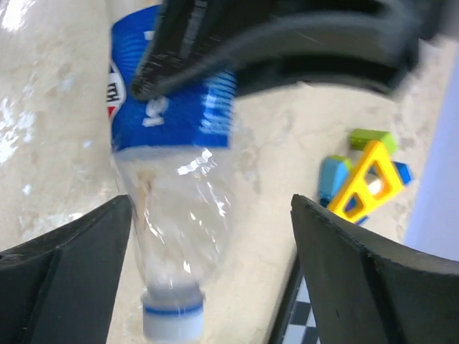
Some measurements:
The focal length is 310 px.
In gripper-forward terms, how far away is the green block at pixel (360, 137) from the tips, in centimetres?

25.0 cm.

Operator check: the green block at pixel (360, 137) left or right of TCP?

Right.

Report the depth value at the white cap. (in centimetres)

14.0 cm.

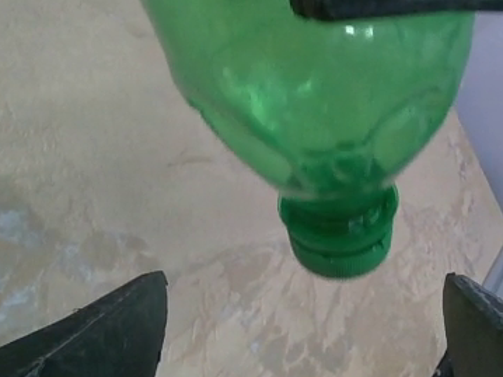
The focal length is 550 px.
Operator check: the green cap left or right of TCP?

Right.

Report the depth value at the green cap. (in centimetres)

13.5 cm.

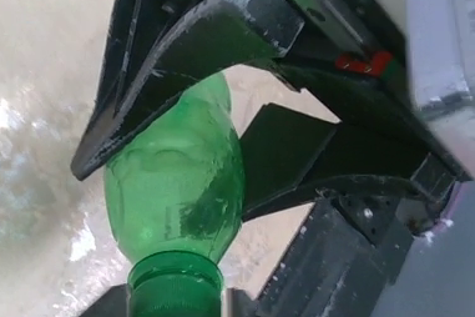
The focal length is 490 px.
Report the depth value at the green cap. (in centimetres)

15.1 cm.

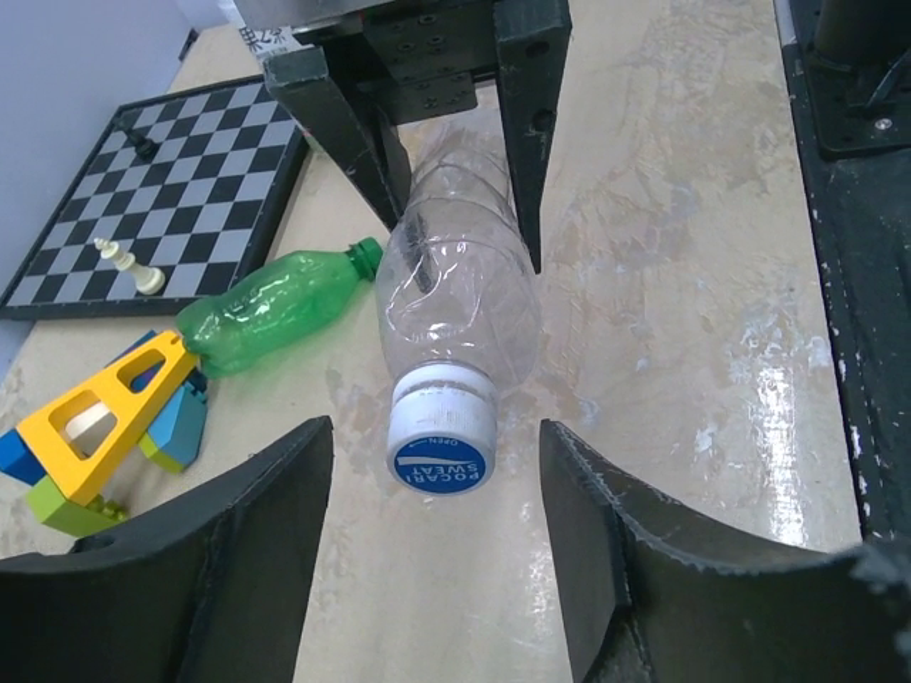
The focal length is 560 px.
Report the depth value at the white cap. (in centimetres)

14.2 cm.

